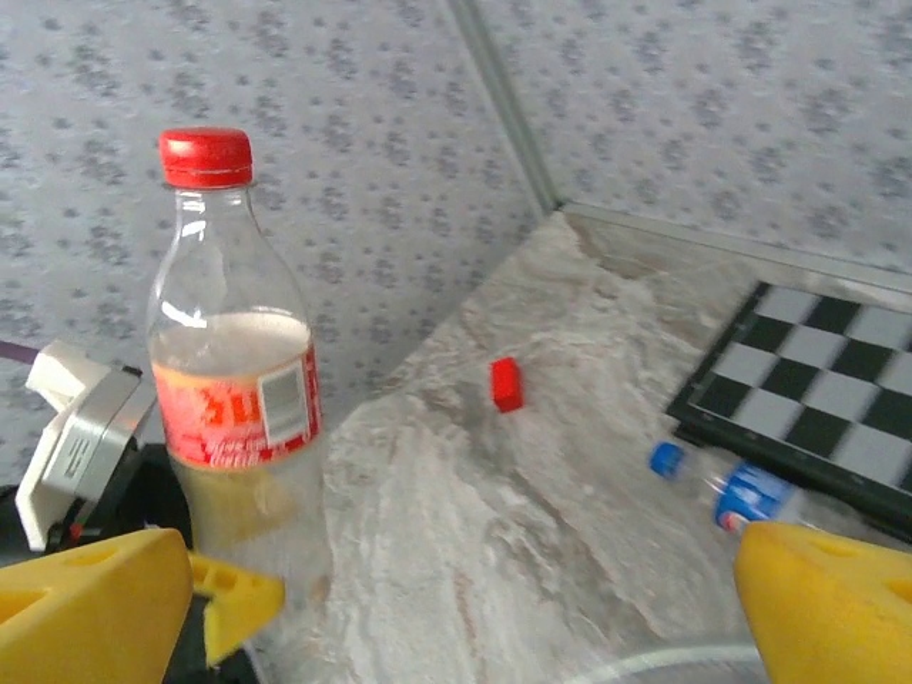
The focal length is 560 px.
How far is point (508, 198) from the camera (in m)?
0.894
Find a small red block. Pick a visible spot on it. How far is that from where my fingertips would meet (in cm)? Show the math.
Where the fingertips would meet: at (464, 553), depth ~ 9.3 cm
Small red block: at (505, 371), depth ~ 66.3 cm
Ahead = object depth - fingertip depth = 66.3 - 9.3 = 57.0 cm
Right of the fingertips ~ 5.5 cm
Down from the fingertips ~ -0.1 cm
Straight-line distance = sqrt(ahead**2 + right**2 + down**2) = sqrt(57.0**2 + 5.5**2 + (-0.1)**2) = 57.3 cm
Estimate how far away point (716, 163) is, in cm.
63.6
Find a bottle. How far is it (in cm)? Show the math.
Location: (225, 324)
Edge pixels: (156, 379), (313, 360)
Size in the image = sqrt((313 - 156)**2 + (379 - 360)**2) = 158 px
True size ~ 6.0 cm
Distance = focal length * true size / size in the image = 560 * 6.0 / 158 = 21.3 cm
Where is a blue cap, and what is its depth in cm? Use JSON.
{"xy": [666, 456], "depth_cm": 48.7}
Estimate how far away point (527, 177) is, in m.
0.893
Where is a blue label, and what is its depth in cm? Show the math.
Location: (755, 495)
Edge pixels: (736, 532), (767, 473)
Size in the image = sqrt((767 - 736)**2 + (532 - 473)**2) = 67 px
True size ~ 5.1 cm
Distance = focal length * true size / size in the image = 560 * 5.1 / 67 = 42.6 cm
